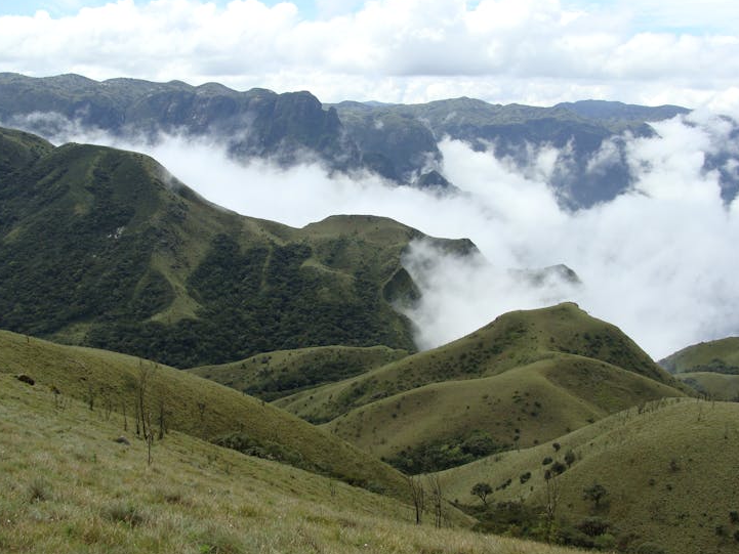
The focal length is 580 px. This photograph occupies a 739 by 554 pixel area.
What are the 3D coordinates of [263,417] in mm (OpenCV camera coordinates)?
(-14045, 18692, 77540)

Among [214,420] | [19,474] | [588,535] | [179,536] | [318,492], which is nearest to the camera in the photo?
[179,536]

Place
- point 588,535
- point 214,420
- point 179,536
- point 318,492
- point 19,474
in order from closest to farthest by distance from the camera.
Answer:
point 179,536 → point 19,474 → point 318,492 → point 588,535 → point 214,420

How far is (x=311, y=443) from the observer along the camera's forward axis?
2933 inches

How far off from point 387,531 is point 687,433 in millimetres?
66864

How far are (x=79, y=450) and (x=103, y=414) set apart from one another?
24809 millimetres

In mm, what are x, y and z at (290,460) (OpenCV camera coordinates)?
(-8555, 19896, 63163)

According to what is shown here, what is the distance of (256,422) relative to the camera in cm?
7536

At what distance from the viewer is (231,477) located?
38066 mm

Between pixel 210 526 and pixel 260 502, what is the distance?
10.4 metres

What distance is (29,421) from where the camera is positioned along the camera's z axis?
1350 inches

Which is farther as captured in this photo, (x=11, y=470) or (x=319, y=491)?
(x=319, y=491)

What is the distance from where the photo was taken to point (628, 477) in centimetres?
7026

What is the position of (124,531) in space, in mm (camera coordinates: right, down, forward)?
(-5652, 5890, 13469)

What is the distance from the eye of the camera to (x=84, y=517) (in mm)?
14149

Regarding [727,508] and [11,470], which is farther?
[727,508]

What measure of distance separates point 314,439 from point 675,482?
142 feet

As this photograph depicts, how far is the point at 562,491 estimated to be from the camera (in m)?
74.0

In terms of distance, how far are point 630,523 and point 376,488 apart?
92.8 feet

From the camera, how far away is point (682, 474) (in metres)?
66.6

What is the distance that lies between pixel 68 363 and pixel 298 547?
62.9 metres

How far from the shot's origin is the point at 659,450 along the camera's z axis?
235ft

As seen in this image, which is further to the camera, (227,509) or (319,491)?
(319,491)
